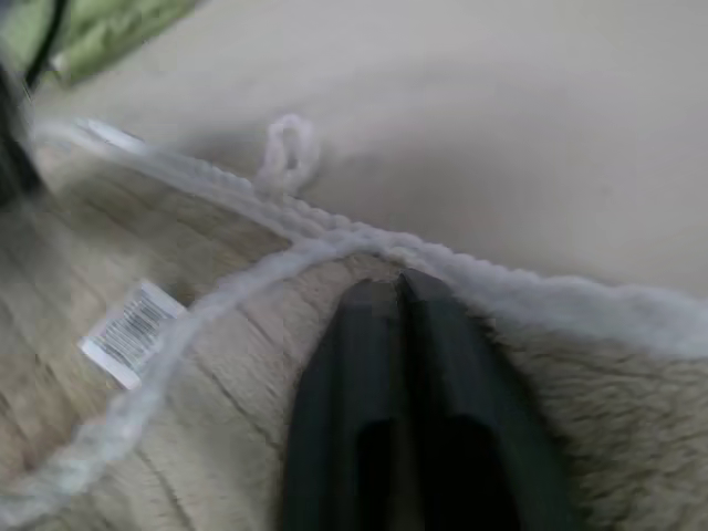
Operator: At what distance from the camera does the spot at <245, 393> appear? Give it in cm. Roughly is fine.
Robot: It's about 9cm away.
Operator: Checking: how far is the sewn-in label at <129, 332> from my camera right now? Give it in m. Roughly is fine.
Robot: Looks like 0.11m.
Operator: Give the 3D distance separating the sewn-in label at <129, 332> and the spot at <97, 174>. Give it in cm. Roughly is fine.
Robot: I'd say 12cm.
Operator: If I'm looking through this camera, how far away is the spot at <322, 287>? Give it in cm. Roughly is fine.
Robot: Approximately 10cm.
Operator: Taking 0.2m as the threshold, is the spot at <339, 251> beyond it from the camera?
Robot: Nope
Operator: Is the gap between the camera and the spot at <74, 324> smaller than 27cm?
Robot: Yep
